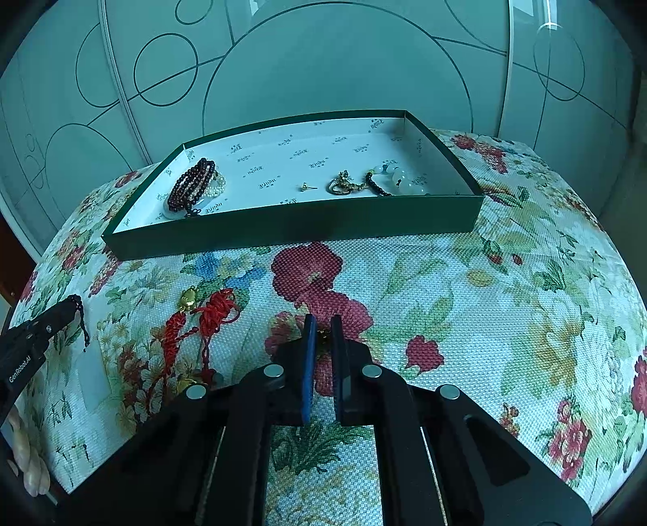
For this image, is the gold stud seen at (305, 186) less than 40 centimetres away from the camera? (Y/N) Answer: Y
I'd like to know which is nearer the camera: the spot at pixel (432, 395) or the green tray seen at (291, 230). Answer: the spot at pixel (432, 395)
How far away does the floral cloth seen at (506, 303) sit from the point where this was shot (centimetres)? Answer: 12.8 centimetres
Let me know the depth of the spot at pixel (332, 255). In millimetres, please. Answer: 169 millimetres
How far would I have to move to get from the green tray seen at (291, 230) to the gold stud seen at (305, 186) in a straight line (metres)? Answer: 0.074 metres
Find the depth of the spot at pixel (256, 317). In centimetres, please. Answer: 14.3 centimetres
